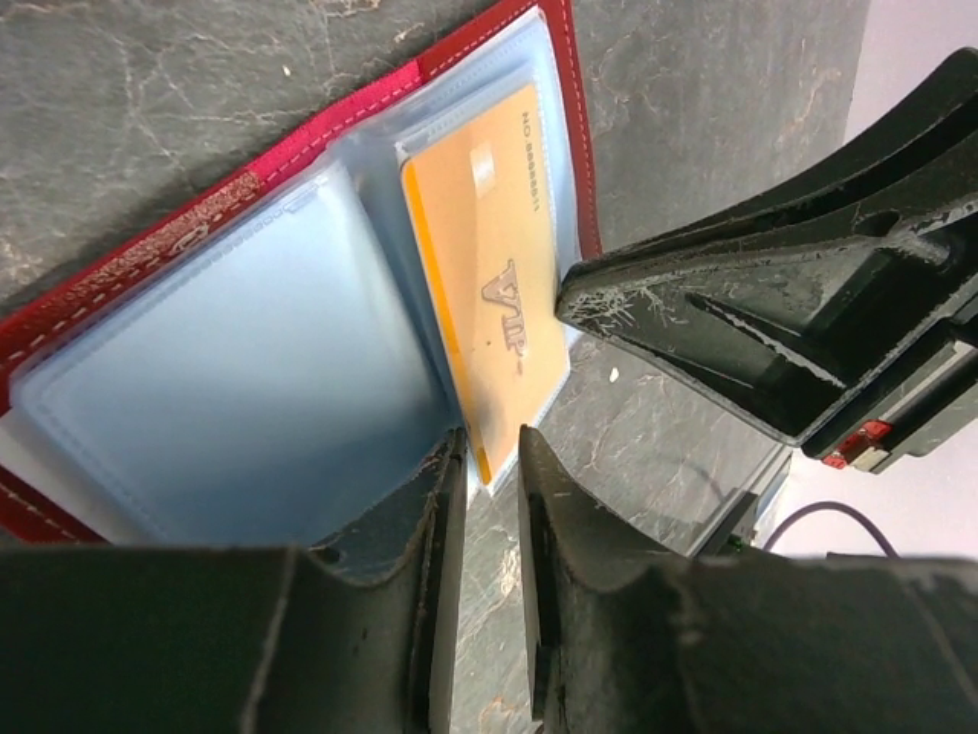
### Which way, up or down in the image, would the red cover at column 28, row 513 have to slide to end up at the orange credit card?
up

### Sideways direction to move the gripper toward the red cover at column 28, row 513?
left

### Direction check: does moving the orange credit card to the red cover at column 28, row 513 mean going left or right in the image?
left

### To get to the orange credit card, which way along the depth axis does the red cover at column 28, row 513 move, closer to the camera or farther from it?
farther

